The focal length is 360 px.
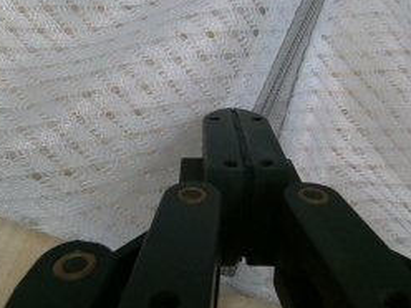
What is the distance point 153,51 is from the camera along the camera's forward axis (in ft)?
0.343

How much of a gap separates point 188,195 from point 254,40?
6.6cm

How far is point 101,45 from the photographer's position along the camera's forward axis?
0.102m

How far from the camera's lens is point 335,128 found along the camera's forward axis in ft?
0.384

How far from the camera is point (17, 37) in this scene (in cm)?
9.7

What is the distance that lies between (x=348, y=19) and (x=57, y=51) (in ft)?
0.310

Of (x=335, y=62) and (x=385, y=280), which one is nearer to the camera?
(x=385, y=280)

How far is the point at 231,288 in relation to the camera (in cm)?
10.8

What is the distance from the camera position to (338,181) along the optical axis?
11.7 cm

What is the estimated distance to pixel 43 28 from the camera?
98 mm

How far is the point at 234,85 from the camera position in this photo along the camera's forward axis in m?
0.110

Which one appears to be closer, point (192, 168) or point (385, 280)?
point (385, 280)

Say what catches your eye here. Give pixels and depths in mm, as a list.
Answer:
- grey zipper [304, 42]: 117 mm

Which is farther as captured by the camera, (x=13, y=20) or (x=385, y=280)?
(x=13, y=20)

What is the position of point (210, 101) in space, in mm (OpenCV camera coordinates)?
(2, -16, 109)

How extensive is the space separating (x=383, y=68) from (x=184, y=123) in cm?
7.2

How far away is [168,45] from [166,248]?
6.9 centimetres

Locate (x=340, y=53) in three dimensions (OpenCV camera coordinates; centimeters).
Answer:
(4.5, -3.4, 11.9)
